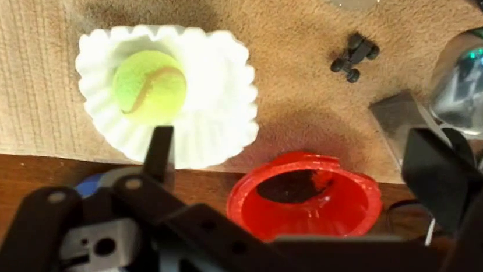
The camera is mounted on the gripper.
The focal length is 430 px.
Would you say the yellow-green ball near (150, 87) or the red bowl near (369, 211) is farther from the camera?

the red bowl

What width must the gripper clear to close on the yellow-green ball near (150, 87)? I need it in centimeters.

approximately 6 centimeters

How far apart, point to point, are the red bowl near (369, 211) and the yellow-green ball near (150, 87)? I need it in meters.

approximately 0.25 meters

